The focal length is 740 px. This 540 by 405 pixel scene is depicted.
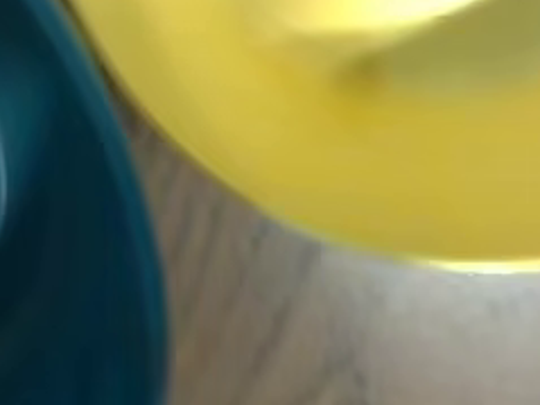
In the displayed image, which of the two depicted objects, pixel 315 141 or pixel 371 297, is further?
pixel 371 297

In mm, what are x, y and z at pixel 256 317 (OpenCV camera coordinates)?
(-3, 25, 164)

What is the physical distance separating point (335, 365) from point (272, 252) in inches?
1.28

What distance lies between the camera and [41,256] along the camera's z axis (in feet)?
0.49

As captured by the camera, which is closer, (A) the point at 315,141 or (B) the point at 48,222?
(A) the point at 315,141

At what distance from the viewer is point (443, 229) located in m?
0.11

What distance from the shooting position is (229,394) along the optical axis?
0.17m

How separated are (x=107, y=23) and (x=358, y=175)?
0.158 ft

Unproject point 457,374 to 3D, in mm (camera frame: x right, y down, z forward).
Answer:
(40, 38, 173)

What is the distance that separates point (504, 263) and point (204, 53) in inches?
2.12

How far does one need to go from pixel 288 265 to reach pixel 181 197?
0.089ft

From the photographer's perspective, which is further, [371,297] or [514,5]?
[371,297]

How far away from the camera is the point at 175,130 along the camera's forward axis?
3.83 inches

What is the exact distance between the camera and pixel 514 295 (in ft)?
0.54

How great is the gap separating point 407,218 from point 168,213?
0.06 metres

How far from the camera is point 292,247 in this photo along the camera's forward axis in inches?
6.20

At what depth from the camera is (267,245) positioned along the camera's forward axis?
157 millimetres

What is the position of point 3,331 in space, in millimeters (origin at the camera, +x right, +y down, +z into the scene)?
(-58, 28, 153)

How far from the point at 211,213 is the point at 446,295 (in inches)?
2.06

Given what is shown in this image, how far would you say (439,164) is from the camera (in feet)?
0.42

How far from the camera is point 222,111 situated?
0.372 ft
